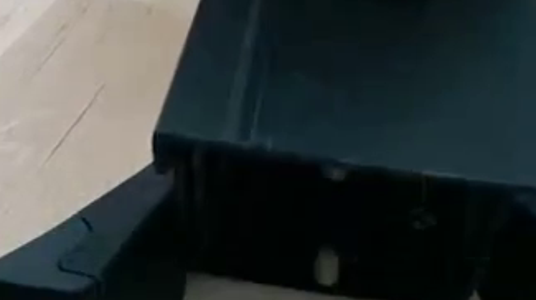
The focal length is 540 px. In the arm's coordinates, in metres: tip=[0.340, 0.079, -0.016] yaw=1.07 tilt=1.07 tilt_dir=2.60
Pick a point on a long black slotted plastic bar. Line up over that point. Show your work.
Long black slotted plastic bar: pixel (376, 112)
Spot straight below the gripper: (332, 178)
Gap right in the picture ≈ 0.002 m
Gap up in the picture ≈ -0.009 m, after correcting for the viewing angle (in raw pixels, the point is above the landing spot)
Picture right, in the arm's axes = (cos(yaw), sin(yaw)) = (cos(1.07), sin(1.07)) = (0.480, 0.877)
Picture up, in the arm's axes = (-sin(yaw), cos(yaw)) = (-0.877, 0.480)
Move = gap right · picture right + gap up · picture up = 0.002 · (0.480, 0.877) + (-0.009) · (-0.877, 0.480) = (0.009, -0.003) m
New position = tip + move = (0.340, 0.079) + (0.009, -0.003) = (0.349, 0.076) m
Length of the move = √(0.009² + (-0.003)²) = 0.009 m
Lined up before the move (within 0.02 m)? 0.009 < 0.02, so yes
